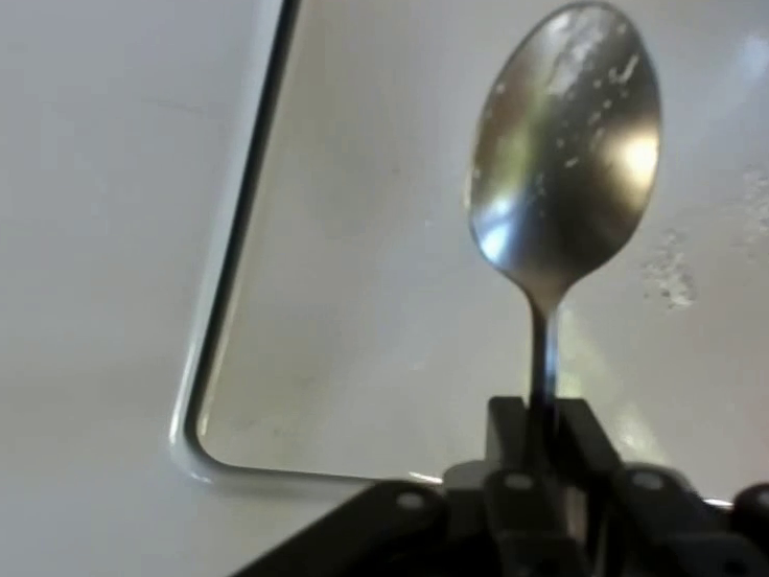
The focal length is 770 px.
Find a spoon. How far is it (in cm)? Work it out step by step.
Position in the image: (565, 154)
Edge pixels: (467, 191), (615, 253)
Span in the image = √((615 − 467)² + (253 − 191)²) = 160 px
Physical span ≈ 3.2 cm
Distance = focal length × physical span / span in the image = 770 × 3.2 / 160 = 15.4 cm
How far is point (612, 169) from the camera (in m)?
0.144
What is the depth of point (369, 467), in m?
0.230
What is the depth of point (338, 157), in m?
0.168
